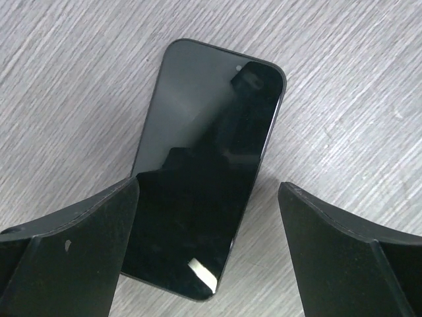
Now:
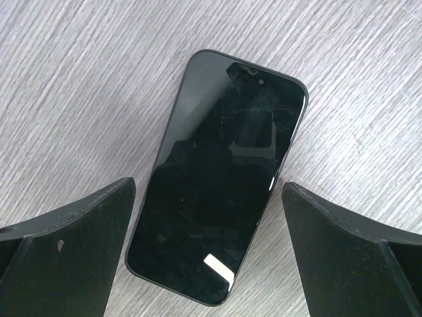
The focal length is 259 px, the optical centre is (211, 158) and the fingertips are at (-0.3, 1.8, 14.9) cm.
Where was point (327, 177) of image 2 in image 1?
[297, 169]
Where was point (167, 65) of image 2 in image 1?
[142, 46]
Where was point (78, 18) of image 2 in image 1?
out of view
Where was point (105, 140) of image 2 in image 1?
[74, 120]
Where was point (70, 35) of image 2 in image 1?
[39, 7]
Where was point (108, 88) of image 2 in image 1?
[79, 66]
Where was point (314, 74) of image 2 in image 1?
[289, 65]
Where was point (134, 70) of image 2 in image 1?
[107, 50]
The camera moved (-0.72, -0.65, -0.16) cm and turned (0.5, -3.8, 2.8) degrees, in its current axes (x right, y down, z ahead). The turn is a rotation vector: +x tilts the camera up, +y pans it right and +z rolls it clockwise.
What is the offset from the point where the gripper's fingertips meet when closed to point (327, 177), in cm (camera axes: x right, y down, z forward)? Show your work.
Same point in image 1: (297, 169)
Lens distortion: small, but the shift is too small to rely on once the turn is undone
Depth: about 15.4 cm
Right of the camera = (x - centre x) * depth / focal length = (327 - 211) * 15.4 / 259 = 6.9 cm
Down from the camera = (y - centre y) * depth / focal length = (177 - 158) * 15.4 / 259 = 1.1 cm
Offset = (right, down, depth) - fingertips = (6.9, 1.1, 15.4) - (-0.3, 1.8, 14.9) = (7.2, -0.7, 0.5) cm
Would closing now pinch that exact spot? no
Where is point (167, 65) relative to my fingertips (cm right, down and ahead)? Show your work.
Same point in image 1: (142, 46)
Lens distortion: small
Corrected for the turn = (142, 46) rotated by (-0.5, 3.8, -2.8) degrees = (155, 53)
Parallax in x = 155 - 167 = -12 px
Pixels from centre = 155 - 211 = -56 px
Depth = (focal length * move right - pixels from centre * move ahead) / parallax = (259 * (-0.72) - (-56) * (-0.16)) / (-12) = (-186.48 - 8.96) / (-12) = -195.44 / (-12) = 16.3 cm
Right of the camera = (x - centre x) * depth / focal length = (167 - 211) * 16.3 / 259 = -2.8 cm
Down from the camera = (y - centre y) * depth / focal length = (65 - 158) * 16.3 / 259 = -5.9 cm
Offset = (right, down, depth) - fingertips = (-2.8, -5.9, 16.3) - (-0.3, 1.8, 14.9) = (-2.5, -7.7, 1.4) cm
Would closing now pinch that exact spot? no
